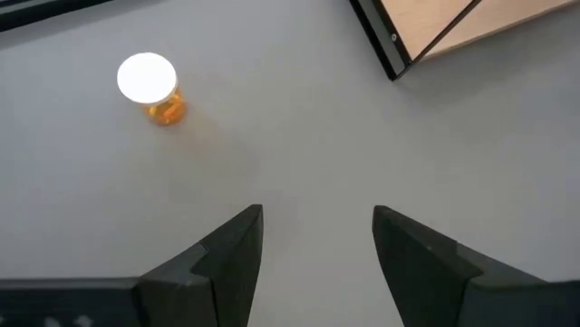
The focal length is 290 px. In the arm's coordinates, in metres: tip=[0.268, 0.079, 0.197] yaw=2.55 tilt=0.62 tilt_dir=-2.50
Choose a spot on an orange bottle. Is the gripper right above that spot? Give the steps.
Orange bottle: at (151, 88)
Where the gripper would land: (258, 229)
Error right in the image ≈ -0.098 m
Error up in the image ≈ 0.109 m
Image right, in the arm's axes = (cos(yaw), sin(yaw)) = (cos(2.55), sin(2.55)) = (-0.830, 0.558)
Image up, in the arm's axes = (-sin(yaw), cos(yaw)) = (-0.558, -0.830)
Move = error right · image right + error up · image up = -0.098 · (-0.830, 0.558) + 0.109 · (-0.558, -0.830) = (0.021, -0.145) m
New position = tip + move = (0.268, 0.079) + (0.021, -0.145) = (0.289, -0.066) m
Distance to move = √(0.021² + (-0.145)²) = 0.147 m
Lined up (within 0.02 m)? 0.147 ≥ 0.02, so no
